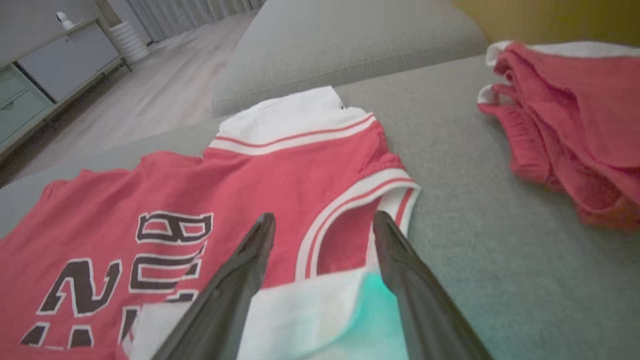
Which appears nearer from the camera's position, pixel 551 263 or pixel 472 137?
pixel 551 263

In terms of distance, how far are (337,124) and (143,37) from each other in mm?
4175

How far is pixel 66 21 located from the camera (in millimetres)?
2050

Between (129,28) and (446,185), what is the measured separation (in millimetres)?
3582

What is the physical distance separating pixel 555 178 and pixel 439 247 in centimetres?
7.3

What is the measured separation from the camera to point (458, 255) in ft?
0.418

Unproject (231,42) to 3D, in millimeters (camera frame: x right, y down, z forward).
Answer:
(-766, -1181, 2201)

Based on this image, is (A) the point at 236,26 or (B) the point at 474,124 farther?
(A) the point at 236,26

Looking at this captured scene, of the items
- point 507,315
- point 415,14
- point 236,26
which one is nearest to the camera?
point 507,315

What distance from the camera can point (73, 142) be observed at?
1.542 meters

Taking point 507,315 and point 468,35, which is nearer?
point 507,315

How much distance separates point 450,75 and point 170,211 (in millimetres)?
294

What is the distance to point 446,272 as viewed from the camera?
12.3 cm

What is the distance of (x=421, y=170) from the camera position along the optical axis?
0.173 meters

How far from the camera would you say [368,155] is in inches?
7.02

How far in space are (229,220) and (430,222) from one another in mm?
129

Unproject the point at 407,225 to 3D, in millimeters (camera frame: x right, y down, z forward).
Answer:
(51, 27, 143)

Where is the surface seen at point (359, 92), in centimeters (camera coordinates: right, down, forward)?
(4.4, -9.9, 28.7)

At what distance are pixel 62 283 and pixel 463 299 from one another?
0.895ft

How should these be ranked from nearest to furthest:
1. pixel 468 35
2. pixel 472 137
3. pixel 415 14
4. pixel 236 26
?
pixel 472 137, pixel 468 35, pixel 415 14, pixel 236 26

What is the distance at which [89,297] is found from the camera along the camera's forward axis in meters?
0.160

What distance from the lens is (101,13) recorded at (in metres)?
2.500

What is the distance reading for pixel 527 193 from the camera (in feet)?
0.469
